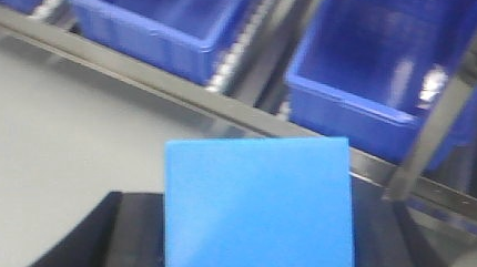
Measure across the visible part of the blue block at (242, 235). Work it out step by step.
Real size ≈ 3.6 cm
Endpoints: (165, 236), (351, 234)
Size in pixels = √((351 - 165)² + (236 - 234)²) = 186 px
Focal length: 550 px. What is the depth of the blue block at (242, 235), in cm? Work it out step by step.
Distance = focal length × real size / size in pixels = 550 × 3.6 / 186 = 10.6 cm
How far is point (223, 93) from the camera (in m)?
1.130
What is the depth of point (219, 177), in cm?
10.3
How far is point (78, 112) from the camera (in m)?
1.272
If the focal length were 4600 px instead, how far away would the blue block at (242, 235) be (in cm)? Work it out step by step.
Distance = focal length × real size / size in pixels = 4600 × 3.6 / 186 = 89.0 cm
